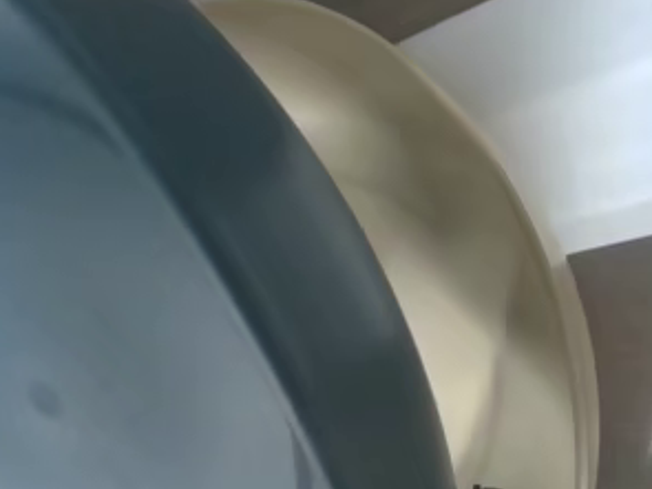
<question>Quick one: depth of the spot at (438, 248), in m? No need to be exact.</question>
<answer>0.20 m.</answer>
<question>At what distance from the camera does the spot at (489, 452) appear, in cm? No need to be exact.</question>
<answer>20 cm.</answer>
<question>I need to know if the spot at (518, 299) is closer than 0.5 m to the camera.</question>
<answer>Yes.</answer>
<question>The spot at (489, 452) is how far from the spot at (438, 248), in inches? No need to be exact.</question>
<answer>2 in.</answer>
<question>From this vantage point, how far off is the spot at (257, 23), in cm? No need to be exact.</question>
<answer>21 cm.</answer>
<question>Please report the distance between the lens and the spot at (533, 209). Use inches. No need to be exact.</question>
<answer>7 in.</answer>
